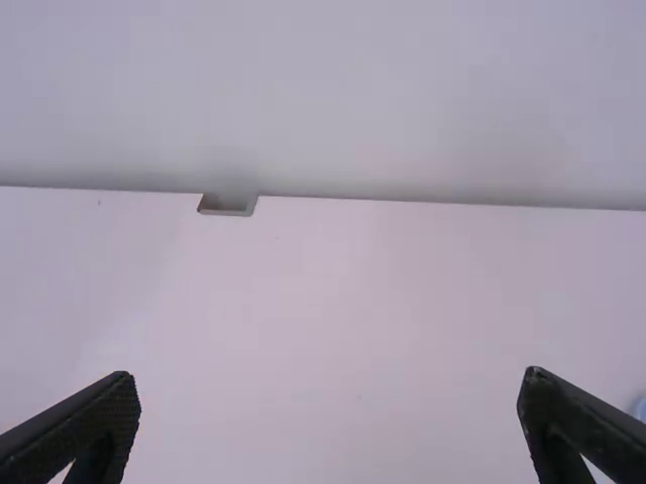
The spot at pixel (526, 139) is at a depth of 36.0 centimeters.
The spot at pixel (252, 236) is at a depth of 40.7 centimeters.
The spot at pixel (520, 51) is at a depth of 30.2 centimeters.
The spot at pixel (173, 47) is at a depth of 34.3 centimeters.
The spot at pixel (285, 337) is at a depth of 33.4 centimeters.
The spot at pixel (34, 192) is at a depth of 48.3 centimeters.
